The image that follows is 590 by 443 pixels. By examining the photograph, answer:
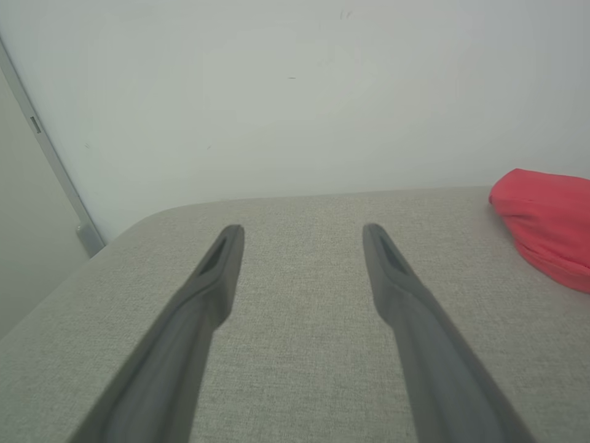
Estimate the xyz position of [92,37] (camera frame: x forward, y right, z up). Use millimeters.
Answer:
(603, -411, 373)

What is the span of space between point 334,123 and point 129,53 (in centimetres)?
44.0

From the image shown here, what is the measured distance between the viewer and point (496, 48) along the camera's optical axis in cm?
47.2

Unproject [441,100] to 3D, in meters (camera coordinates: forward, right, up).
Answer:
(0.533, 0.275, 0.227)

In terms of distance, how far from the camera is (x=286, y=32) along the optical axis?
0.529 meters

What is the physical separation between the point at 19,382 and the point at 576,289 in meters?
0.480

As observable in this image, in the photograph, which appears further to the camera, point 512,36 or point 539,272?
point 512,36

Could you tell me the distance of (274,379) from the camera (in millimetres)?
220

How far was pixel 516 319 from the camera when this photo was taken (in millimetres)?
217

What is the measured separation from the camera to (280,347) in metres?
0.239

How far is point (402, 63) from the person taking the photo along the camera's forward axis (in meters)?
0.515

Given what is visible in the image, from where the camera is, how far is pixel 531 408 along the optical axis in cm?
16.9

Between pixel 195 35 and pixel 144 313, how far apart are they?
20.29 inches

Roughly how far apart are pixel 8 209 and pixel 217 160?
1.563ft

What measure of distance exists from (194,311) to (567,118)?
71.5 cm

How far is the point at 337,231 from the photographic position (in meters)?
0.367

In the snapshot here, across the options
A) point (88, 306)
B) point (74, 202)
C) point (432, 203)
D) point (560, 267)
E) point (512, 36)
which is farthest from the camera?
point (74, 202)

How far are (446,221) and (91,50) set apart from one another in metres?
0.751

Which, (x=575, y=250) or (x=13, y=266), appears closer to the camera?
(x=575, y=250)

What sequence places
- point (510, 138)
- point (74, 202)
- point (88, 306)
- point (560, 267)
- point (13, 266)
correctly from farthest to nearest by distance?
point (74, 202)
point (13, 266)
point (510, 138)
point (88, 306)
point (560, 267)

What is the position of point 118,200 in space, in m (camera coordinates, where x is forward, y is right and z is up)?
(0.826, -0.472, 0.058)

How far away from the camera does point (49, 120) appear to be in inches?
28.80

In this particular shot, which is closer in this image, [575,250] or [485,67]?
[575,250]
